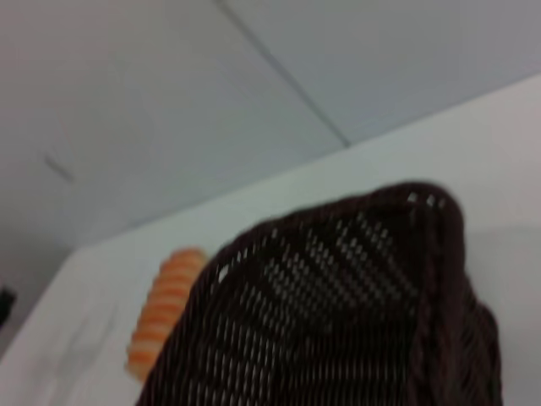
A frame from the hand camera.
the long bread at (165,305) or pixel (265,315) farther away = long bread at (165,305)
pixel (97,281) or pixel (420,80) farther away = pixel (97,281)
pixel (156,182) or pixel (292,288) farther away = pixel (156,182)
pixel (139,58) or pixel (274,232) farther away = pixel (139,58)
